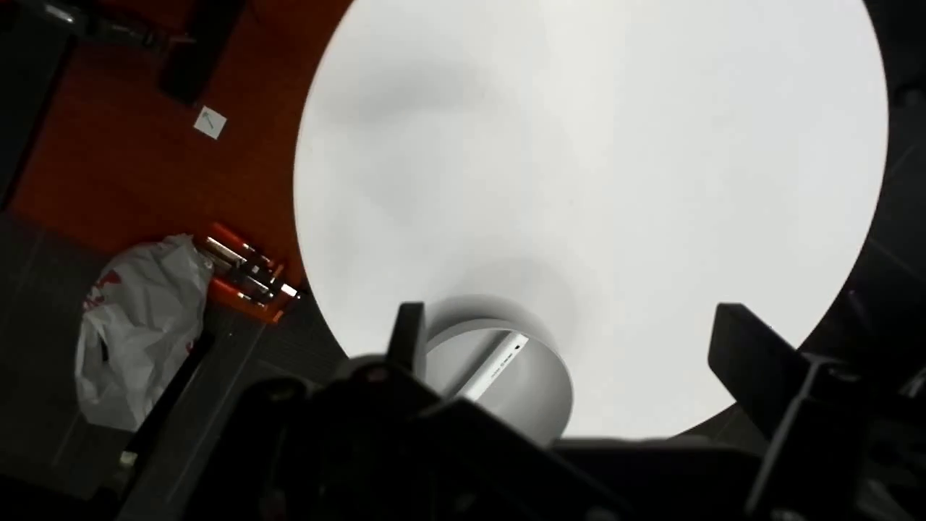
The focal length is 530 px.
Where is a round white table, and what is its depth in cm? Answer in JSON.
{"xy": [686, 181], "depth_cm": 53.8}
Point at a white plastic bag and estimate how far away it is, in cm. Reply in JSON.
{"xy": [145, 332], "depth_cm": 98.2}
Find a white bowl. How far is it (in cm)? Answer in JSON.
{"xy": [542, 394], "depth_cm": 54.7}
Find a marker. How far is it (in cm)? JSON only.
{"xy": [495, 366], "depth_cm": 50.9}
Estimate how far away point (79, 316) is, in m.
1.244
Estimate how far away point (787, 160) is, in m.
0.549
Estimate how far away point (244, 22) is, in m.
1.075
